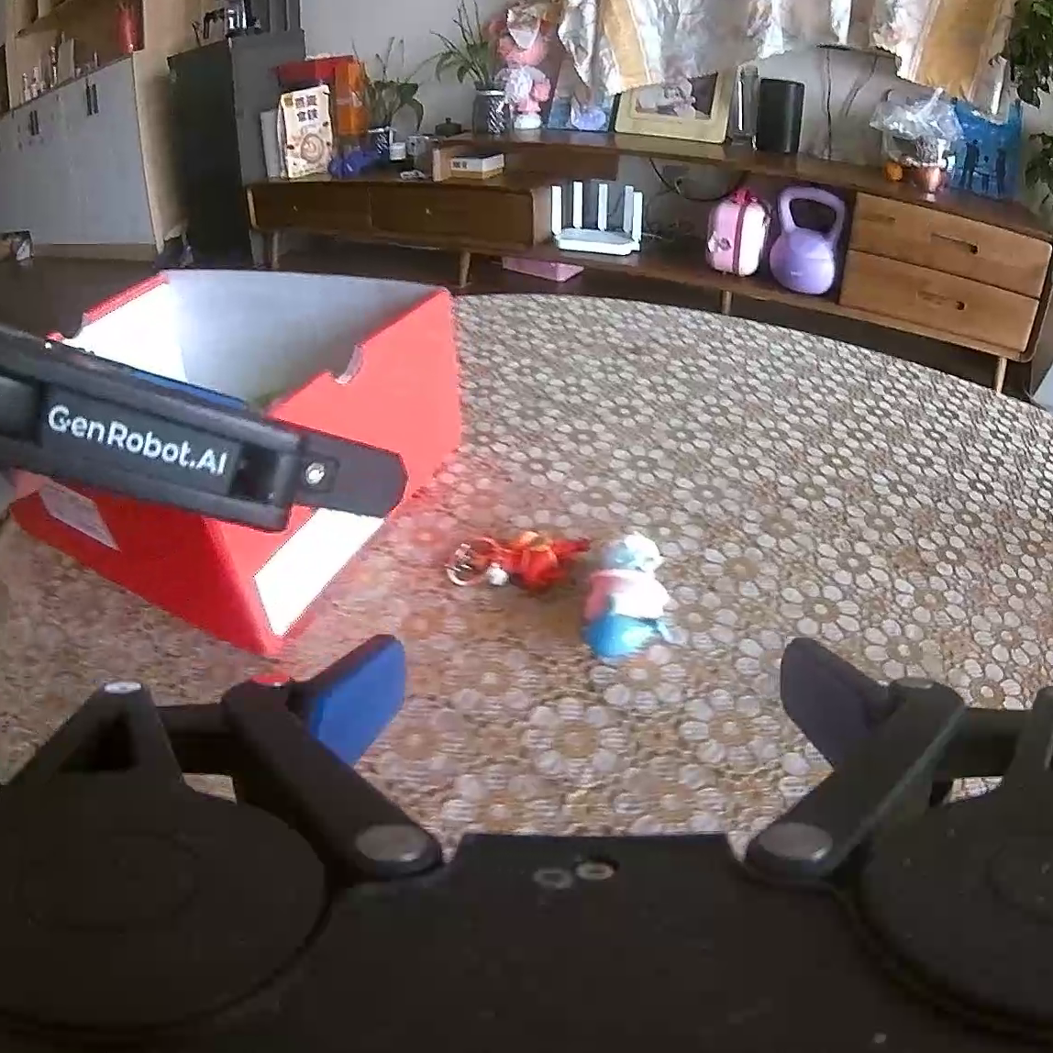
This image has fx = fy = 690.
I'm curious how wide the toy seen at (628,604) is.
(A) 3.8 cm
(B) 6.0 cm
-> A
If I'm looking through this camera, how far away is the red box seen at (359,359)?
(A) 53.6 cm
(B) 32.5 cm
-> B
